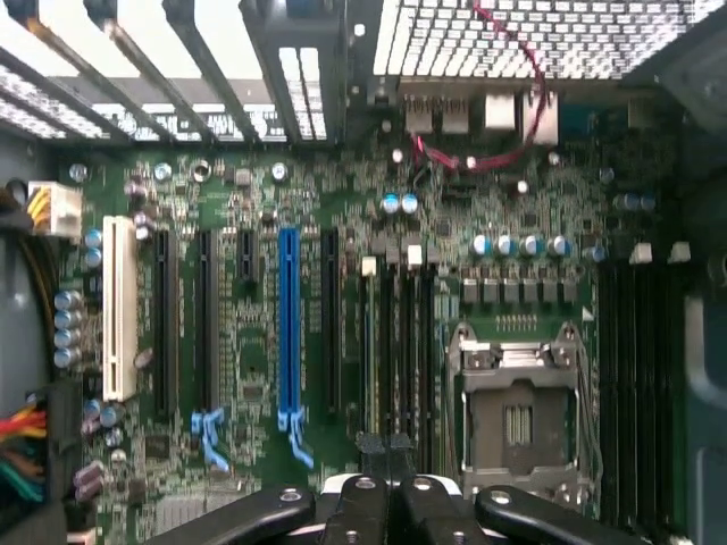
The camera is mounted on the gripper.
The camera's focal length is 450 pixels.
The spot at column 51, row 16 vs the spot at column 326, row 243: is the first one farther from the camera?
No
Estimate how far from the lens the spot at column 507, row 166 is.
Roughly 23 cm
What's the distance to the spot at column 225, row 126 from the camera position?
Roughly 21 cm
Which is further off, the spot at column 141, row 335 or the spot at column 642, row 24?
The spot at column 141, row 335
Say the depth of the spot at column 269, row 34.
Roughly 12 cm
